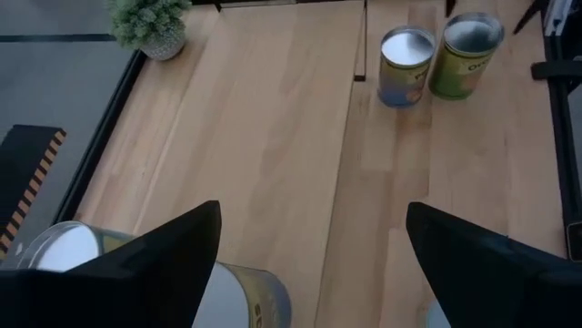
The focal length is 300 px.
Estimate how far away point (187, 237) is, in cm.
7.8
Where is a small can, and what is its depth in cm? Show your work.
Location: (474, 30)
Edge pixels: (441, 43), (485, 67)
Apparent size = √((485 - 441)² + (67 - 43)²) = 50 px
True size ≈ 6.4 cm
Distance = focal length · true size / apparent size = 300 · 6.4 / 50 = 38.4 cm
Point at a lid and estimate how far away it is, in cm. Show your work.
Location: (409, 41)
Edge pixels: (381, 46), (434, 46)
Apparent size = 434 - 381 = 53 px
True size ≈ 6.5 cm
Distance = focal length · true size / apparent size = 300 · 6.5 / 53 = 36.8 cm
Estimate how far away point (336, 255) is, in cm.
39.4
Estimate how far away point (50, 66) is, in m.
2.145
